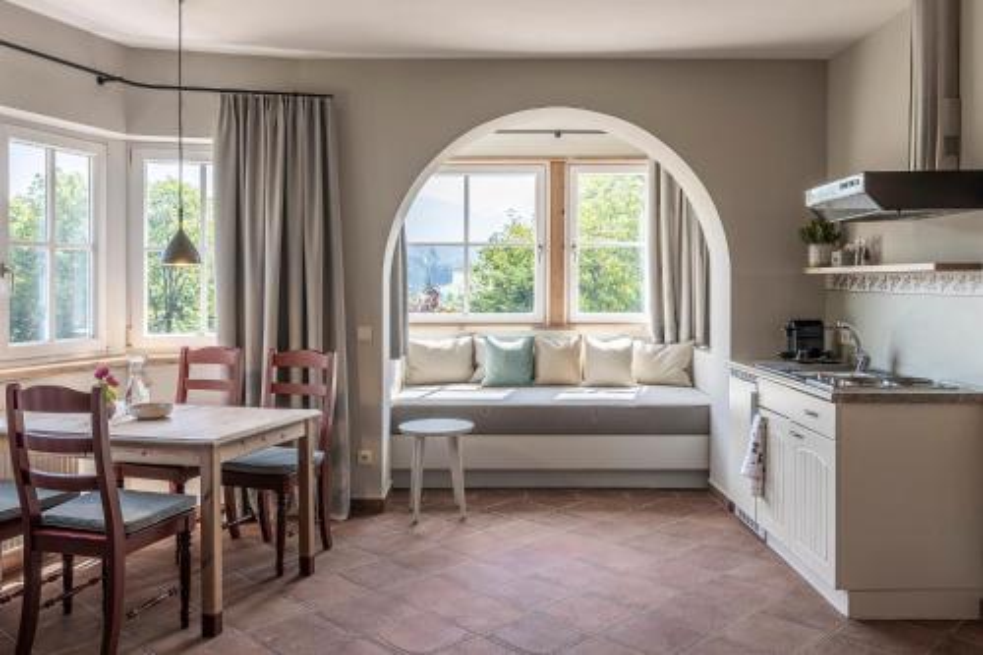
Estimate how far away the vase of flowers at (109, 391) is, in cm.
351.8
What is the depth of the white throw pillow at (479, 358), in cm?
637.9
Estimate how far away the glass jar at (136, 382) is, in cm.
367.4
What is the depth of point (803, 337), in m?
4.652
